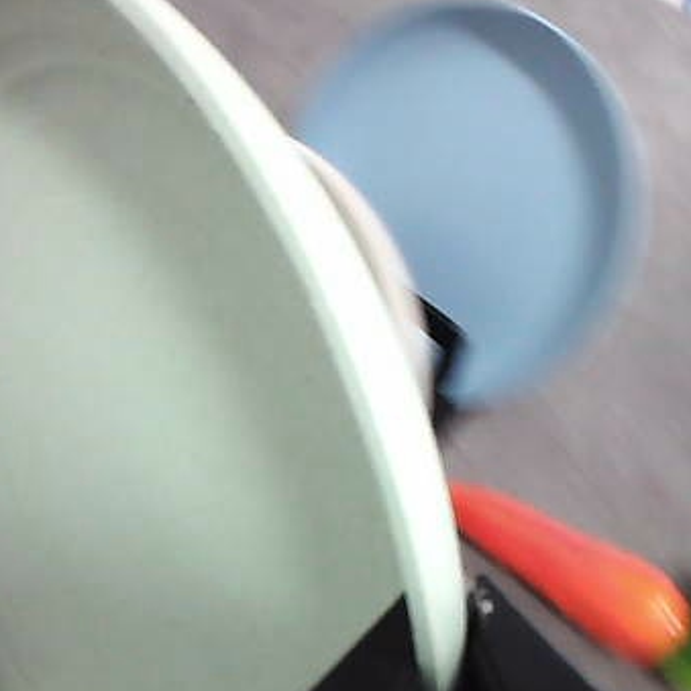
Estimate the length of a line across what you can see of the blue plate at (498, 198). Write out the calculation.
True size: about 19.3 cm
Opposite edges: (400, 10), (580, 346)
Apparent size = sqrt((580 - 400)^2 + (346 - 10)^2) = 381 px
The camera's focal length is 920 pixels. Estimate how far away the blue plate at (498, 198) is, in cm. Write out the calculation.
Depth = focal length * true size / apparent size = 920 * 19.3 / 381 = 46.6 cm
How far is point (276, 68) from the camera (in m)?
0.695
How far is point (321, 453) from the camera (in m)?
0.147
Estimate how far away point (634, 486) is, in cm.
51.4
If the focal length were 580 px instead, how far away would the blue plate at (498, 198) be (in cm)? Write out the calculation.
Depth = focal length * true size / apparent size = 580 * 19.3 / 381 = 29.4 cm
